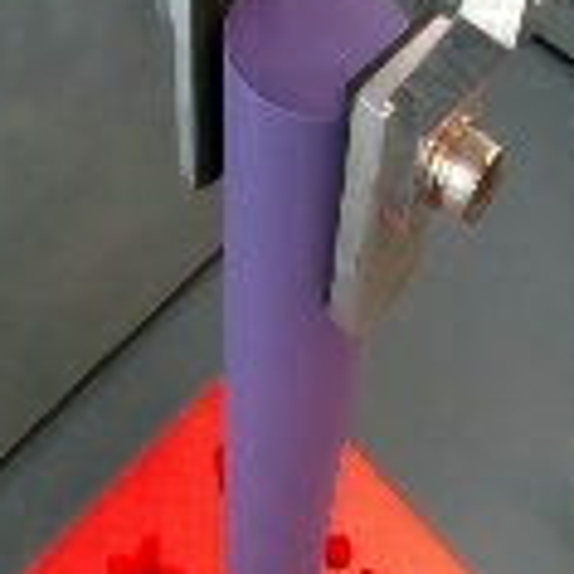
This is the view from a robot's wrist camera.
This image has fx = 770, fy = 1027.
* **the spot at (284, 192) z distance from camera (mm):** 136
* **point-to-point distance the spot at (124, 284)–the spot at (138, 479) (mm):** 127
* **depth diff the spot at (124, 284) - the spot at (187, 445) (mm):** 88
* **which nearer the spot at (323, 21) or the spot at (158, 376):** spot at (323, 21)
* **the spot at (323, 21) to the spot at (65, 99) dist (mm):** 352
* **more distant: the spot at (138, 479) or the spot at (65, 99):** spot at (65, 99)
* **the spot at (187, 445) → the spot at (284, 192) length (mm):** 271
